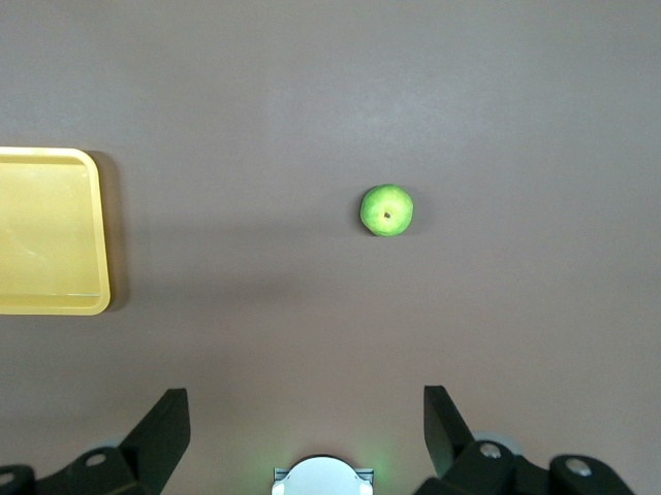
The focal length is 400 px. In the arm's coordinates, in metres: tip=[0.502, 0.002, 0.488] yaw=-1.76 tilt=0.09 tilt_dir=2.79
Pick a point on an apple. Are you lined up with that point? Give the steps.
Apple: pixel (386, 208)
Where the gripper would land: (327, 224)
Offset right in the image ≈ 0.087 m
Offset up in the image ≈ 0.031 m
Image right, in the arm's axes = (cos(yaw), sin(yaw)) = (cos(-1.76), sin(-1.76)) = (-0.188, -0.982)
Image up, in the arm's axes = (-sin(yaw), cos(yaw)) = (0.982, -0.188)
Move = offset right * image right + offset up * image up = 0.087 * (-0.188, -0.982) + 0.031 * (0.982, -0.188) = (0.014, -0.091) m
New position = tip + move = (0.502, 0.002) + (0.014, -0.091) = (0.516, -0.089) m
Length of the move = sqrt(0.014^2 + (-0.091)^2) = 0.092 m
Lined up (within 0.02 m)? 0.092 >= 0.02, so no
